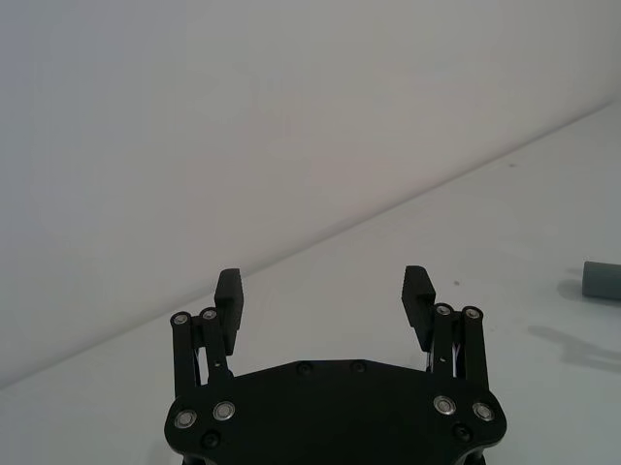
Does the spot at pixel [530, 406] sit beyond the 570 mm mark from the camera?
No
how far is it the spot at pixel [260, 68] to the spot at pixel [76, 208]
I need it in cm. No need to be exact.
I get 21 cm.
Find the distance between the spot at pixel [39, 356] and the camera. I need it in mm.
Estimated at 367 mm.
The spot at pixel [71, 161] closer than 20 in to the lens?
Yes
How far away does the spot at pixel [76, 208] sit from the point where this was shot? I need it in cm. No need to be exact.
I'd say 34 cm.
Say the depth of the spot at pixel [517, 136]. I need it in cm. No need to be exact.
Close to 61 cm.
